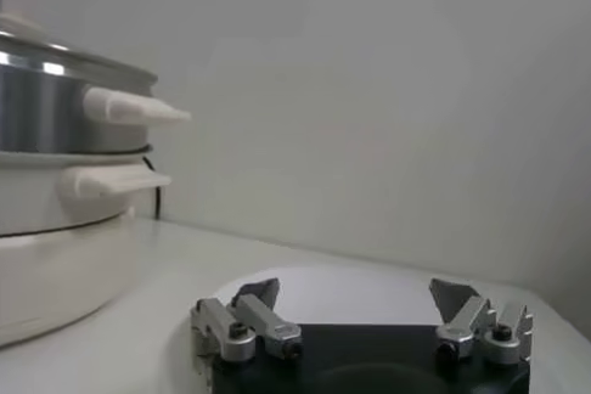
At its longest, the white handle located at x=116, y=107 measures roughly 3.4 inches.
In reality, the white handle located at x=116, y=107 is 0.9 inches wide.
